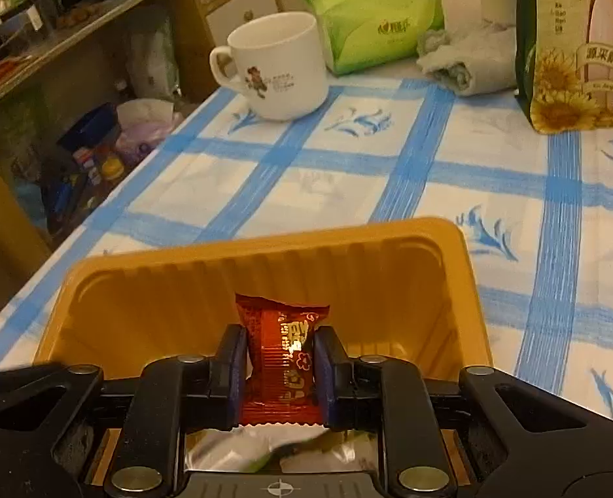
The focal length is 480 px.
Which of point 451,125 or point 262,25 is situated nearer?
point 451,125

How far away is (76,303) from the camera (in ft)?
0.81

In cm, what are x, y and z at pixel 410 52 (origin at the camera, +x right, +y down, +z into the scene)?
(11.2, -20.5, 48.0)

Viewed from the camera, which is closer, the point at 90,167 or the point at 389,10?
the point at 389,10

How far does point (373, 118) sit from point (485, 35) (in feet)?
0.50

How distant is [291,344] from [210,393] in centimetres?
5.4

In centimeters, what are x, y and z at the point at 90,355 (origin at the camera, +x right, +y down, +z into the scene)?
(-11.7, 5.9, 24.5)

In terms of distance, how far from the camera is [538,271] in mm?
275

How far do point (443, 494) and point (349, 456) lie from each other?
16.0 cm

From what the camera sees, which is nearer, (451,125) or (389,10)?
(451,125)

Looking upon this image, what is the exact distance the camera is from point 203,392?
89 mm

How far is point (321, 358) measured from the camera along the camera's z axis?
0.385 ft

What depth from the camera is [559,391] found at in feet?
0.73

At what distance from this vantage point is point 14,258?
2.955 feet

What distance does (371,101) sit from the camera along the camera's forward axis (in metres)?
0.44

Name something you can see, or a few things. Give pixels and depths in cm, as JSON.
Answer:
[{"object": "tray", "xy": [149, 285], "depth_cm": 25.8}, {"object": "red-wrapped candy", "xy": [281, 344], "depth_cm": 14.1}]

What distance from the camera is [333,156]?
39.4cm

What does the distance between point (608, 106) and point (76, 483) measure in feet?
1.39
